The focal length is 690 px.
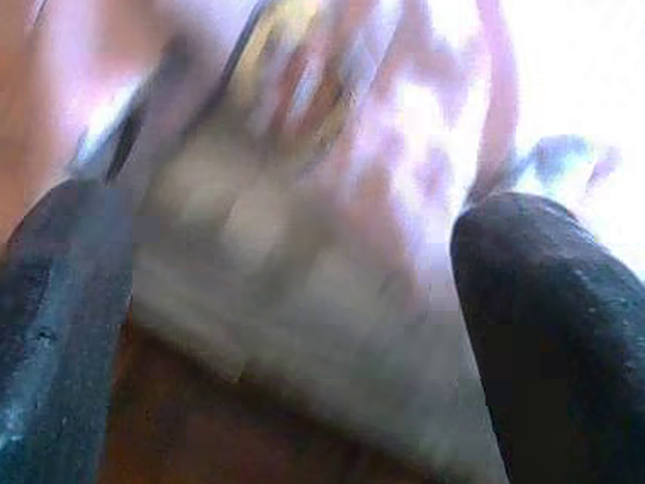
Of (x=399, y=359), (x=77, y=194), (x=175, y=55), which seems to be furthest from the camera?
(x=399, y=359)

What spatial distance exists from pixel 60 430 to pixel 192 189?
27.9 cm

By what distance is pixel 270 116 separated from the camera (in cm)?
29.4

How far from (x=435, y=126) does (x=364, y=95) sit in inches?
1.41

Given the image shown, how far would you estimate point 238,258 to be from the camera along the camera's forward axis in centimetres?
36.4

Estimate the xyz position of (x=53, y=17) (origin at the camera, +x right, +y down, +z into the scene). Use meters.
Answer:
(-0.107, -0.089, 0.260)

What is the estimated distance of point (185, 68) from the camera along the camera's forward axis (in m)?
0.274

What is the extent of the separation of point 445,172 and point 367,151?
0.037 metres

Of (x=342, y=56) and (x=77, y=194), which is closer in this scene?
(x=77, y=194)

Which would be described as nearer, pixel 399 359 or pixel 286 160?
pixel 286 160

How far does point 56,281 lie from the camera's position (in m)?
0.068

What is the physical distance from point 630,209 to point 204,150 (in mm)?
205

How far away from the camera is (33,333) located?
6.1 centimetres

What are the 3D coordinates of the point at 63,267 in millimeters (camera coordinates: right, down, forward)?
(-27, 3, 71)

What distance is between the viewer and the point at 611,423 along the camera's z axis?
6.7cm

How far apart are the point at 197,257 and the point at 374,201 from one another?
112 millimetres

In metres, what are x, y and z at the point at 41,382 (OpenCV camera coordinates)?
(-0.024, 0.012, 0.059)

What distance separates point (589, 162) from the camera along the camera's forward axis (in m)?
0.341

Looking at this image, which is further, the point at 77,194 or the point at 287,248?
the point at 287,248

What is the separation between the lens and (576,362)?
0.072 meters

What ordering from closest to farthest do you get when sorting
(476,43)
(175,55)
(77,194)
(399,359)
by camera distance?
(77,194) → (175,55) → (476,43) → (399,359)

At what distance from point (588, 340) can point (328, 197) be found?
0.260m

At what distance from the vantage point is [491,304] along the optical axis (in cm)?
9.5
